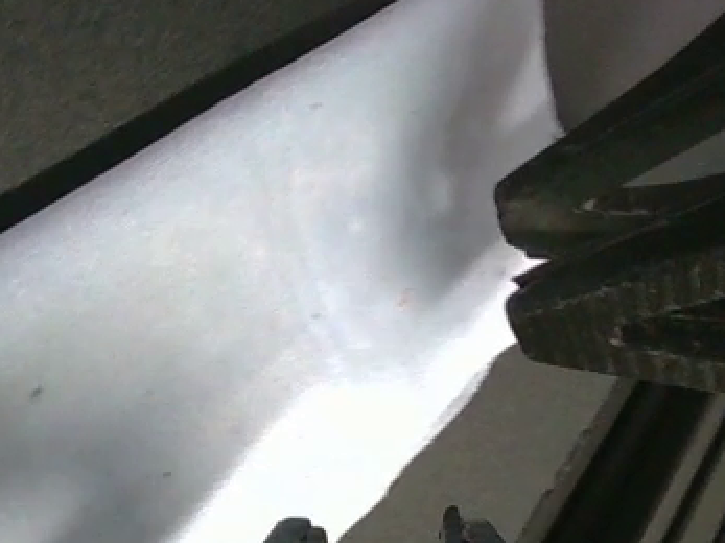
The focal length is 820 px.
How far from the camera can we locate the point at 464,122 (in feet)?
0.480

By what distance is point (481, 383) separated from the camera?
157 mm

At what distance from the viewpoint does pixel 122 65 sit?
0.330 ft

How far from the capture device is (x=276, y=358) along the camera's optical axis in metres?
0.120

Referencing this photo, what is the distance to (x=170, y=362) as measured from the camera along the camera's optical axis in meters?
0.108

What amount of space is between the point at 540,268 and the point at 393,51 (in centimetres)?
4.2

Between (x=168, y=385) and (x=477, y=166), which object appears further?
(x=477, y=166)

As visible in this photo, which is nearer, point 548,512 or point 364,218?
point 364,218

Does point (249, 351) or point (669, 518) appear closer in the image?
point (249, 351)

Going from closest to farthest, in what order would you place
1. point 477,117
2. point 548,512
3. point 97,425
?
point 97,425 < point 477,117 < point 548,512

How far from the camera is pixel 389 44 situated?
0.131 metres

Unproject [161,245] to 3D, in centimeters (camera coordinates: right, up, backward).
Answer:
(-2.5, 0.3, -10.5)

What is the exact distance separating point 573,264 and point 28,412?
74mm

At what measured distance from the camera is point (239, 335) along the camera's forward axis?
0.115 metres

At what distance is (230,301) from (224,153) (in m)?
0.020

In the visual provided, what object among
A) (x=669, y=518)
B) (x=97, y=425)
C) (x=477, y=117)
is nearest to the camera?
(x=97, y=425)

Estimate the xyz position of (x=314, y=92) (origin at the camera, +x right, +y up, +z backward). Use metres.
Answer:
(-0.007, 0.026, -0.121)

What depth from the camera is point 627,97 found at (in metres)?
0.125

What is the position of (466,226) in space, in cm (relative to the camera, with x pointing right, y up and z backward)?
(1.9, 0.8, -14.9)

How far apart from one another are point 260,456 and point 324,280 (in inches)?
1.09

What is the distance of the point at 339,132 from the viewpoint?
12.6 cm

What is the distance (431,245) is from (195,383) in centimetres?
5.1
